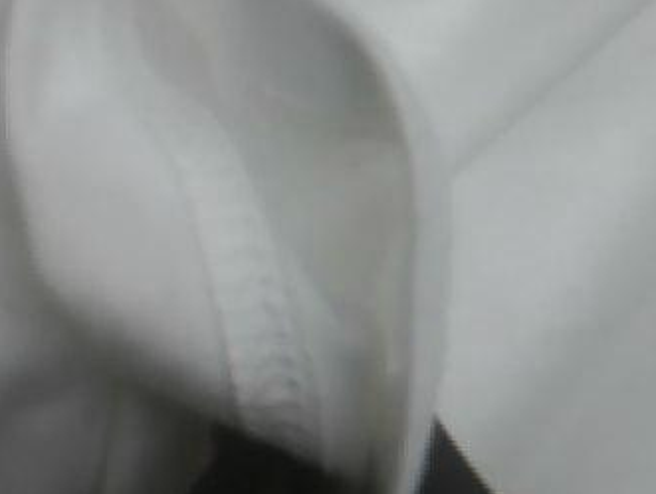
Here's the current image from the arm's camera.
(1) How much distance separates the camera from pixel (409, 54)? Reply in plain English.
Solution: About 5.2 inches from the camera.
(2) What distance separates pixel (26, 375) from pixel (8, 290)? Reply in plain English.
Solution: ~0.4 inches
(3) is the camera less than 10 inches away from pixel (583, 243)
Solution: Yes
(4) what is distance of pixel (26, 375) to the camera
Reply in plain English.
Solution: About 4.7 inches.
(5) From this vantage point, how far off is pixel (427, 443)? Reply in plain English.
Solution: The camera is 4.0 inches from pixel (427, 443).
